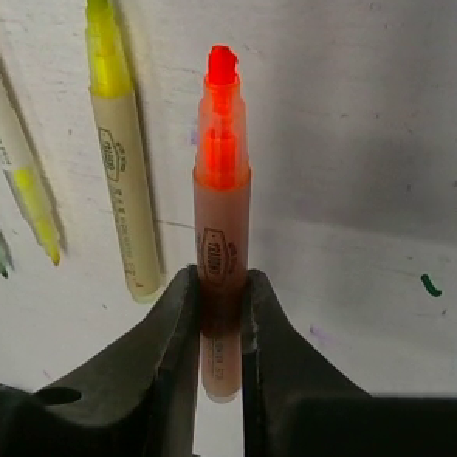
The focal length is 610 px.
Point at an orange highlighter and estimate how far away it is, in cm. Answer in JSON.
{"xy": [220, 161], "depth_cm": 11.1}
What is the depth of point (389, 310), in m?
0.172
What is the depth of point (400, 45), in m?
0.120
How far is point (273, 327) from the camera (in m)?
0.105
